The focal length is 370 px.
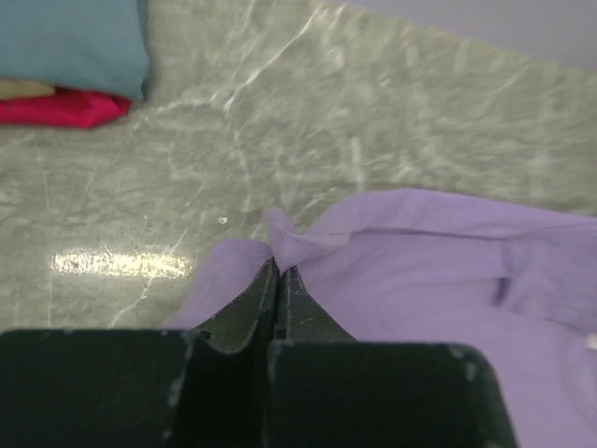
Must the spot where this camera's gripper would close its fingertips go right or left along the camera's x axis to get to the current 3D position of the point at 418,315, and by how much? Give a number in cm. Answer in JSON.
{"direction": "right", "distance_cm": 12.6}

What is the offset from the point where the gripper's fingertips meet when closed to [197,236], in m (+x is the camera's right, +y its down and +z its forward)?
(-0.087, -0.008, 0.189)

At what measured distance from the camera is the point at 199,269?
1.089 ft

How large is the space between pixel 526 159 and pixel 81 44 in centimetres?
51.0

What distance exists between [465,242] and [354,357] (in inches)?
14.83

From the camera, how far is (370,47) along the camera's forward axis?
1.419 feet

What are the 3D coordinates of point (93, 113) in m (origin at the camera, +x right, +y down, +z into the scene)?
(-0.175, -0.097, 0.312)

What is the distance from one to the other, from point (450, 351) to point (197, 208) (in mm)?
329

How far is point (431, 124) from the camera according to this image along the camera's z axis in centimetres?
43.9

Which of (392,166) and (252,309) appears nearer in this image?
(252,309)

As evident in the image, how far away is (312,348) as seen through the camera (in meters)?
0.033

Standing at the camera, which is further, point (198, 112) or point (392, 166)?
point (392, 166)

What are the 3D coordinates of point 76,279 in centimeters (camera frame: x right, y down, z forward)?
(-18.6, 4.5, 30.4)

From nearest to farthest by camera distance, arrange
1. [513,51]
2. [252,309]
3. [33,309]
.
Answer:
[252,309] < [33,309] < [513,51]

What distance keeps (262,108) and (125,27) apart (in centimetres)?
14.0

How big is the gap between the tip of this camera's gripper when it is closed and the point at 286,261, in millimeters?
10

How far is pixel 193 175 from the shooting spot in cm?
34.7

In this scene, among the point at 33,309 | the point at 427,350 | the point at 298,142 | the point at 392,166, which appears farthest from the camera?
the point at 392,166

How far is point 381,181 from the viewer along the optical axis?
1.330 feet

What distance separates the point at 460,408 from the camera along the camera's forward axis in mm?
29

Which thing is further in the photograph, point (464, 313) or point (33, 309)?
point (464, 313)

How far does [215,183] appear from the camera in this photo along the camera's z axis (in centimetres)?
35.1

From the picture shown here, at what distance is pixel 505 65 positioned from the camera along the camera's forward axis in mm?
494

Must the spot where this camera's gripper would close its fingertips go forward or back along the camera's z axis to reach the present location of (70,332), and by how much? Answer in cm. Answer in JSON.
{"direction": "back", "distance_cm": 11.6}

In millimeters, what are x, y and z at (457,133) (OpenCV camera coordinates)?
(198, -115, 449)

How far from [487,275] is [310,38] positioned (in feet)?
1.052

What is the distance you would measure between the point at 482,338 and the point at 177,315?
0.309 meters
